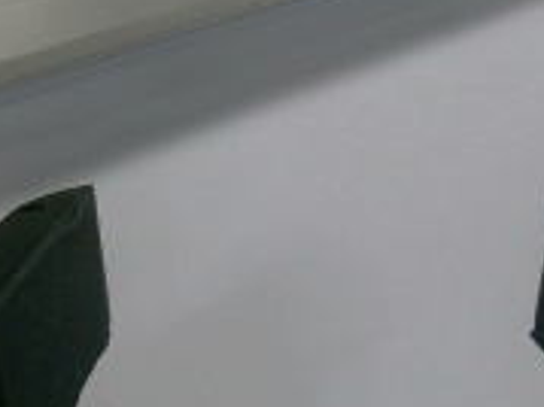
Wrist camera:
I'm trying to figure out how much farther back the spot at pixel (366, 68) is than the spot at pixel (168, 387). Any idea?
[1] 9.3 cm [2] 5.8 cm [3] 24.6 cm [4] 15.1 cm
1
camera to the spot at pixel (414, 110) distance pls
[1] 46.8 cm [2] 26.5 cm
2
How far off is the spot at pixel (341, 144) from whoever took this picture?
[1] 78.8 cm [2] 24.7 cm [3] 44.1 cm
2
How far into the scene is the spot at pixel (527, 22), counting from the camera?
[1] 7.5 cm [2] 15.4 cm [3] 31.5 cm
3
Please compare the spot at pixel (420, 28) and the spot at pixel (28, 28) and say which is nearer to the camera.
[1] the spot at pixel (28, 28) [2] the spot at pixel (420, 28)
1
